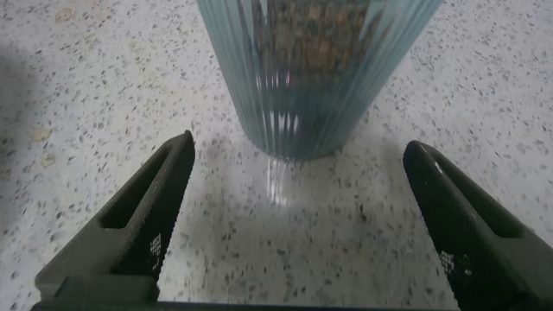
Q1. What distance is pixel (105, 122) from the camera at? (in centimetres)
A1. 17.2

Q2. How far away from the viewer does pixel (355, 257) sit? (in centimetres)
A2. 14.1

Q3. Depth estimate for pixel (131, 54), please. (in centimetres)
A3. 19.4

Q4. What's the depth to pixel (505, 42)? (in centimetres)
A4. 19.9

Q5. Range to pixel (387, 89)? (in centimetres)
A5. 18.3

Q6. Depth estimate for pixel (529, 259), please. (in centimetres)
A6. 6.9

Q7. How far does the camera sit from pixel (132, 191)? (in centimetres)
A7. 8.9

